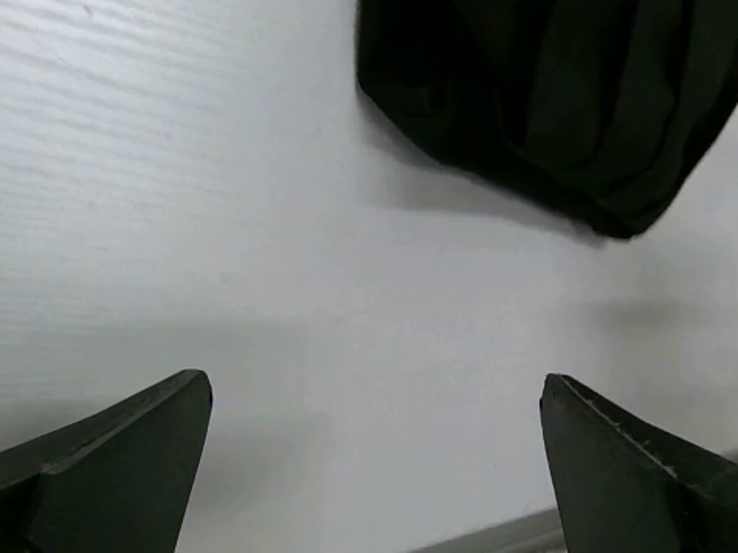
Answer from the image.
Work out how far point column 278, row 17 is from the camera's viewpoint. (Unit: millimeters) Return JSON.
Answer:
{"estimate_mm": 222}
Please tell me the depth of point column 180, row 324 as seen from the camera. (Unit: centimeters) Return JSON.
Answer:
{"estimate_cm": 21.3}
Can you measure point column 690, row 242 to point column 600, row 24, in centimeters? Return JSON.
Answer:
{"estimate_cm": 26.1}
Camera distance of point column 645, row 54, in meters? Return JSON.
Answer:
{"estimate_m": 0.244}
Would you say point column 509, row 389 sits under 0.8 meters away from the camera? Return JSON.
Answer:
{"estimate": true}
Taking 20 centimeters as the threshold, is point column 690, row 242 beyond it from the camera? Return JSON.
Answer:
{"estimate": true}
